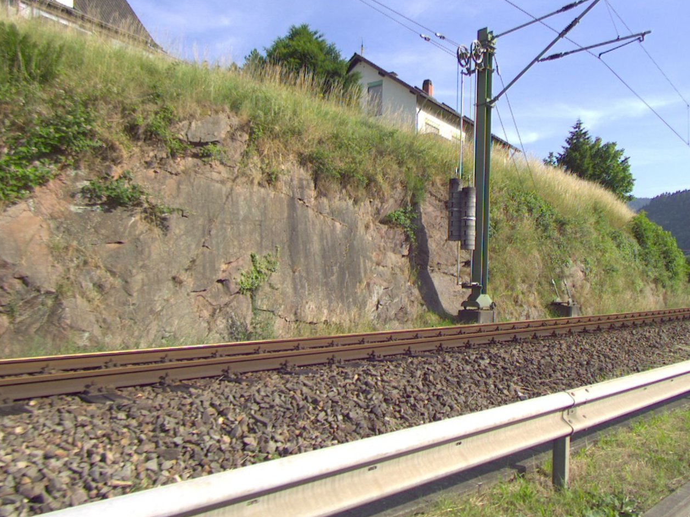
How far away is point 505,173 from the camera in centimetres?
2033

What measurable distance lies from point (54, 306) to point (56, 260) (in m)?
0.69

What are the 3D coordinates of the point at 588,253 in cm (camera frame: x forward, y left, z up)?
(2067, -917, 16)

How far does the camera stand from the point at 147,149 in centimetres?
933

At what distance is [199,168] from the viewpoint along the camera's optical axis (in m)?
10.1

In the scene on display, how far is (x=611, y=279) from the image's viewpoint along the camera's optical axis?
70.7ft

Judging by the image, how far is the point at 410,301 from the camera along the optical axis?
563 inches

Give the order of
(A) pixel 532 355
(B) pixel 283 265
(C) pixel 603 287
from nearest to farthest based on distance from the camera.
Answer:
1. (A) pixel 532 355
2. (B) pixel 283 265
3. (C) pixel 603 287

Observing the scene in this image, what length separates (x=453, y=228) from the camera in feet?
47.0

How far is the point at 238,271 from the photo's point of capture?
1025 cm

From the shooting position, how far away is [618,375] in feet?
23.9

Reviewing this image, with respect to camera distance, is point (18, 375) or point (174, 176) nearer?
point (18, 375)

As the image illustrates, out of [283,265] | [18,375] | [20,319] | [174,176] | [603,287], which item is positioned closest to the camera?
[18,375]

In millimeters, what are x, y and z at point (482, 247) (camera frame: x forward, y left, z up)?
(14579, -3661, 282)

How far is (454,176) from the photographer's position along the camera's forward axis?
47.0ft

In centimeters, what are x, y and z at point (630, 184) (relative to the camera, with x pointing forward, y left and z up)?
(5102, -2645, 651)

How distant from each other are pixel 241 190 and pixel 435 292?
6767mm

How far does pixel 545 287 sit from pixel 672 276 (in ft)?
49.7

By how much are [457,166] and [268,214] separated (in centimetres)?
590

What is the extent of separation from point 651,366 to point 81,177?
29.9ft

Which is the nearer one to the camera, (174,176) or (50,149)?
(50,149)

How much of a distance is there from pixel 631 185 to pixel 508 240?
39939 mm
